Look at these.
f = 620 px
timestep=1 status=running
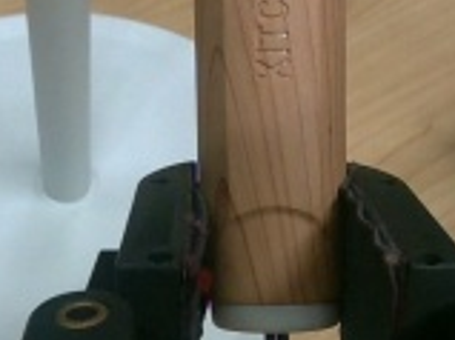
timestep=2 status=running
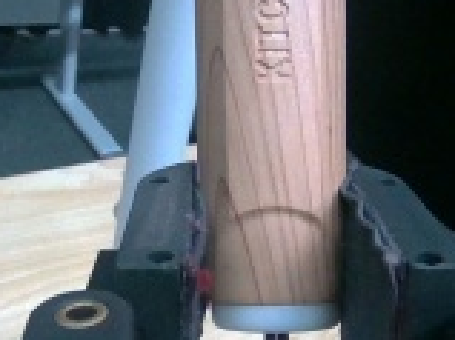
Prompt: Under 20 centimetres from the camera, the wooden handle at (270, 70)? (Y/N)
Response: Y

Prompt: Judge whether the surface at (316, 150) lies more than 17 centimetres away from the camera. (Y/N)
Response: N

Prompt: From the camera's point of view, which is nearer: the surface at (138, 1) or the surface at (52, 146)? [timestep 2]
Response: surface at (52, 146)

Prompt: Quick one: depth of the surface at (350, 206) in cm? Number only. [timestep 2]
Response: 9.6

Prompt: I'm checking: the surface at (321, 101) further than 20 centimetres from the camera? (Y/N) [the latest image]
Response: N

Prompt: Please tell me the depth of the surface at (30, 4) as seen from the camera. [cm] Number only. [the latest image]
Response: 170.1

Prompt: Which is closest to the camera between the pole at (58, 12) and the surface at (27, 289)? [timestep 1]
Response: pole at (58, 12)

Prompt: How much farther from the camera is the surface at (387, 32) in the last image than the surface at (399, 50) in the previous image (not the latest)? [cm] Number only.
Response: 104.1

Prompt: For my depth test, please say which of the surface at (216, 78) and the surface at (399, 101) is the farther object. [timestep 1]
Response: surface at (399, 101)

